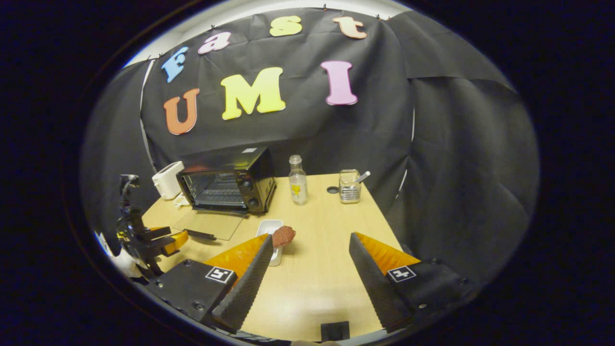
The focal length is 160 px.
<question>between the spot at pixel x=326, y=139 and the food near x=283, y=236 which is further from camera
1. the food near x=283, y=236 2. the spot at pixel x=326, y=139</question>
<answer>2</answer>
<question>between the spot at pixel x=430, y=141 and the spot at pixel x=383, y=201 which is further from camera
1. the spot at pixel x=383, y=201 2. the spot at pixel x=430, y=141</question>
<answer>1</answer>
<question>between the spot at pixel x=400, y=129 and the spot at pixel x=392, y=218 which is further from camera
1. the spot at pixel x=400, y=129 2. the spot at pixel x=392, y=218</question>
<answer>2</answer>
